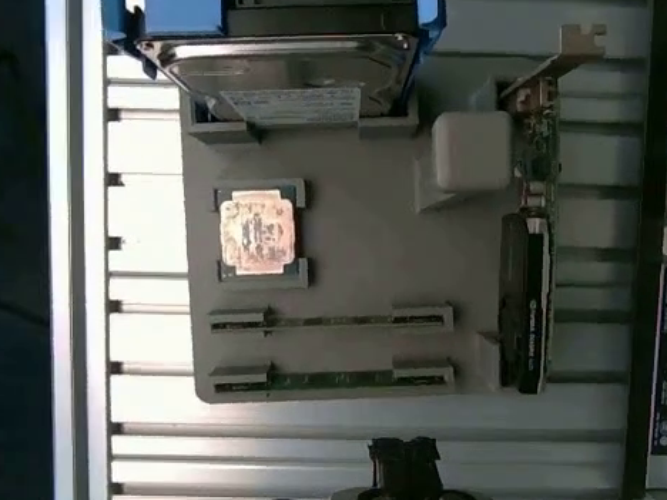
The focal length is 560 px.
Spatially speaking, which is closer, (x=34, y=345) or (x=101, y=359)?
(x=101, y=359)

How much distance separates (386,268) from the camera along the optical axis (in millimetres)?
346

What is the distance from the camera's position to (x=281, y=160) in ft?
1.14

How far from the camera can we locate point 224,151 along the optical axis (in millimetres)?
350

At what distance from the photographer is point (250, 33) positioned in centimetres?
20.0

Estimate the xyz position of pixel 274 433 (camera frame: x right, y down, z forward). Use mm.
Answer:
(-38, 119, 360)

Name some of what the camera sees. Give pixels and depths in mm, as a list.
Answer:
- hard drive [282, 63]: 213 mm
- square processor chip [257, 231]: 336 mm
- tray [369, 254]: 346 mm
- dark expansion card [526, 301]: 272 mm

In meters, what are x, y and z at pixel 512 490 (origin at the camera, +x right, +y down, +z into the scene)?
(0.117, 0.158, 0.352)

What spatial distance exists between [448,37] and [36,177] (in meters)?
1.06

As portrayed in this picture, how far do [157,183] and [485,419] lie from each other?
256 millimetres

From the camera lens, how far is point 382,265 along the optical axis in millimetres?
346

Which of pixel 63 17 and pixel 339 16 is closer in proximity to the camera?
pixel 339 16

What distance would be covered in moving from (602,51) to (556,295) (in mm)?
170

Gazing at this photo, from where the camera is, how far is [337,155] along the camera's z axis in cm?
34.6

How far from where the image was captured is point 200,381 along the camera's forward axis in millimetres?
356

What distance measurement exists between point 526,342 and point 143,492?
0.870 ft

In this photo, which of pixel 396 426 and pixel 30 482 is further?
pixel 30 482

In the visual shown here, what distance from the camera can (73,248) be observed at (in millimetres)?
362
